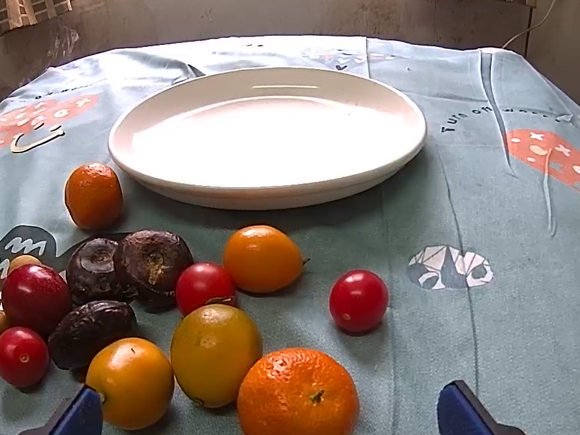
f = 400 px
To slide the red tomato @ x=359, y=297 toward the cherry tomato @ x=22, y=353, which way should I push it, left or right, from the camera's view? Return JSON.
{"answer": "left"}

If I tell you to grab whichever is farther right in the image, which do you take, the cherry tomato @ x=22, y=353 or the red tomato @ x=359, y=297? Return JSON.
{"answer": "the red tomato"}

